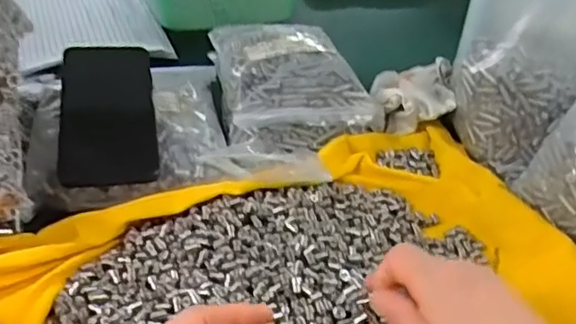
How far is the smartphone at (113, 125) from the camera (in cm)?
52.3
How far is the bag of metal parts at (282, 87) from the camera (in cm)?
62.3
